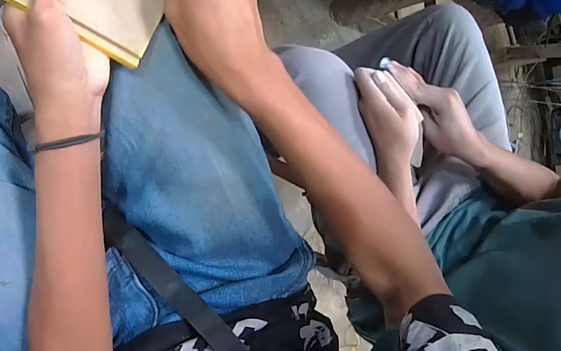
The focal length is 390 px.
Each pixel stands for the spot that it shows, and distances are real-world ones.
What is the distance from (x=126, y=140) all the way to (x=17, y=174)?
0.098 m

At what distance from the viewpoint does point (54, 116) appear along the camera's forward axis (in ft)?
0.702

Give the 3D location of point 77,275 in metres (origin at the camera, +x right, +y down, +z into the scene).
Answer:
(-0.144, 0.071, 0.244)

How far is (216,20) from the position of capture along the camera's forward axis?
0.244m

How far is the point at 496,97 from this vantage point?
621 mm

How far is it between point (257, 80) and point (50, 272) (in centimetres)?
20.0

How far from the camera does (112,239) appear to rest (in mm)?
344

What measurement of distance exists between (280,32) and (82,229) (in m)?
0.932

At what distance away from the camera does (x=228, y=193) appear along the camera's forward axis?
0.321 m

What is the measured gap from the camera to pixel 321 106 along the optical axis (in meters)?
0.449

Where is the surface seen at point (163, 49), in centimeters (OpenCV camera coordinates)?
(-8.8, -10.1, 28.6)

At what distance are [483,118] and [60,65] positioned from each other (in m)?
0.638

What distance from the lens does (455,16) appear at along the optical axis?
1.962ft

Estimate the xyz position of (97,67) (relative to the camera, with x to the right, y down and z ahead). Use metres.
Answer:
(-0.124, -0.078, 0.242)

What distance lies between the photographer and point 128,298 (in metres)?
0.315

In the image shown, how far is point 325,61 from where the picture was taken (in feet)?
1.526
